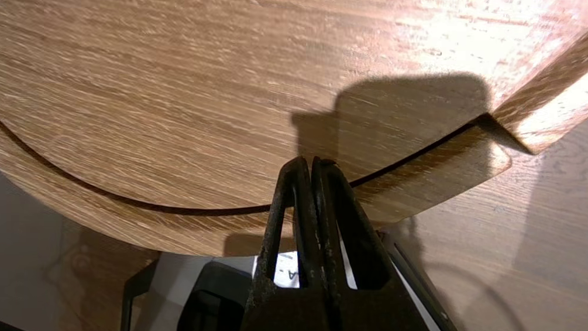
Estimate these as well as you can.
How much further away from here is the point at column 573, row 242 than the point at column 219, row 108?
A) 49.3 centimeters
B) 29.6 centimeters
A
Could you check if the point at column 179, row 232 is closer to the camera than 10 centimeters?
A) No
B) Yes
A
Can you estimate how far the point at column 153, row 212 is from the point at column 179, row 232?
1.8 centimeters
